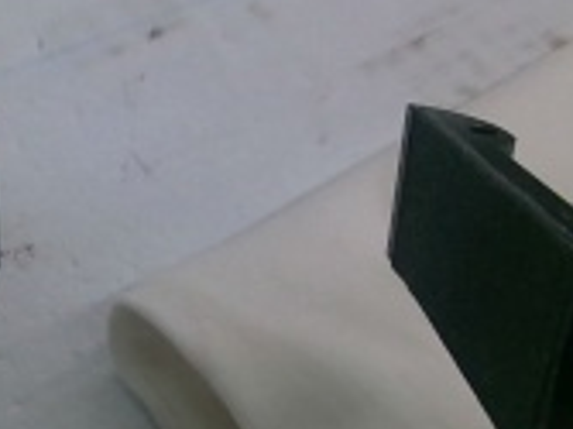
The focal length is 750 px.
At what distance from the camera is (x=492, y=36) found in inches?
9.04

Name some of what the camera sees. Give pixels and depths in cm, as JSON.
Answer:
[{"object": "cloth", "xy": [365, 399], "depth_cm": 15.1}]

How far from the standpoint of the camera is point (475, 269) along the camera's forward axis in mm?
96

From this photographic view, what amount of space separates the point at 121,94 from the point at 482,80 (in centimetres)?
10.2

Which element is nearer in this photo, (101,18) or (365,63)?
(101,18)

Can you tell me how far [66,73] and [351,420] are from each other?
0.314 ft

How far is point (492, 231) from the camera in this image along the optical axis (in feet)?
0.305

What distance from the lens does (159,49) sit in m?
0.180

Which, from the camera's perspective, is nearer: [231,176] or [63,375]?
[63,375]

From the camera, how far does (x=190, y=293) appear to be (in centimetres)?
14.8

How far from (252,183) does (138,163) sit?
0.026 metres

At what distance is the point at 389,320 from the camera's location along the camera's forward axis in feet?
0.536

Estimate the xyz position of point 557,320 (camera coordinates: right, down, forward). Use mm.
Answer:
(26, 10, 83)

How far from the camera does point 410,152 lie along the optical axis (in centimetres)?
11.5

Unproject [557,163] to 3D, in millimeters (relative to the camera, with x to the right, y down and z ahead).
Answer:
(67, -14, 207)

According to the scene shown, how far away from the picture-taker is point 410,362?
0.160 m

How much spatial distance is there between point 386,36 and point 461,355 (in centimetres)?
13.2

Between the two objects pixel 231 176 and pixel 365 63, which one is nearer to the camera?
pixel 231 176
